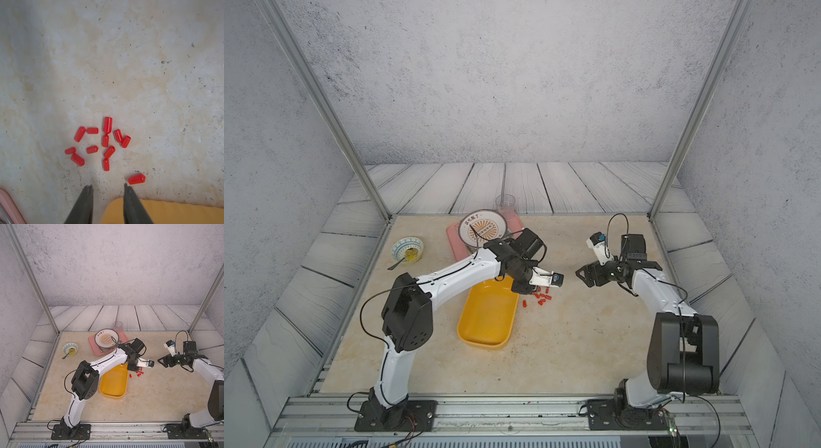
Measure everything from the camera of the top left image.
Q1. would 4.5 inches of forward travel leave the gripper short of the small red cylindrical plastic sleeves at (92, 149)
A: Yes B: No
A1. B: No

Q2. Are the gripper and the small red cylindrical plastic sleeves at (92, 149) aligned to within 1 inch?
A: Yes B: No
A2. B: No

